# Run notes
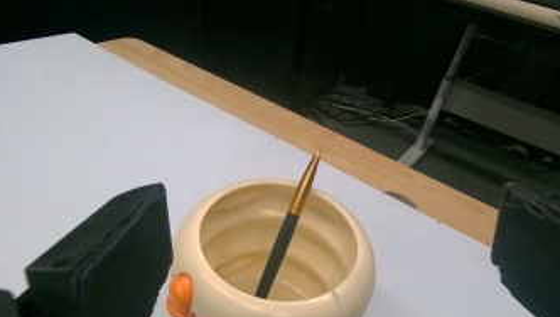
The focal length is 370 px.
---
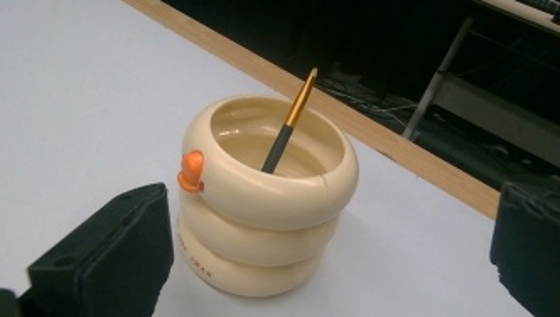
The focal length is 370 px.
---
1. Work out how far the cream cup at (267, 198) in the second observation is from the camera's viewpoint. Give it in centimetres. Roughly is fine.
18 centimetres
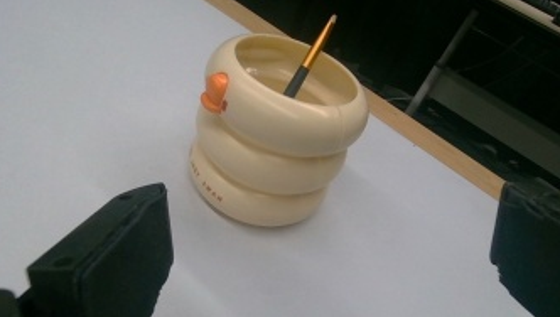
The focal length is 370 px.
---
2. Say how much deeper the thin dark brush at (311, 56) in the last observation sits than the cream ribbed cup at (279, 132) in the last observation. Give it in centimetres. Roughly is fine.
5 centimetres
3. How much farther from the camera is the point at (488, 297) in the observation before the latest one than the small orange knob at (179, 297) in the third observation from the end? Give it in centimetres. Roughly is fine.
13 centimetres
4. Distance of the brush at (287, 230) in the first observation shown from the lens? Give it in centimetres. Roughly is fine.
20 centimetres
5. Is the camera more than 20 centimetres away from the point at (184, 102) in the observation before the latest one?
yep
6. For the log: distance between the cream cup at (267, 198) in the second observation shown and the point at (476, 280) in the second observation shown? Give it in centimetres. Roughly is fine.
22 centimetres
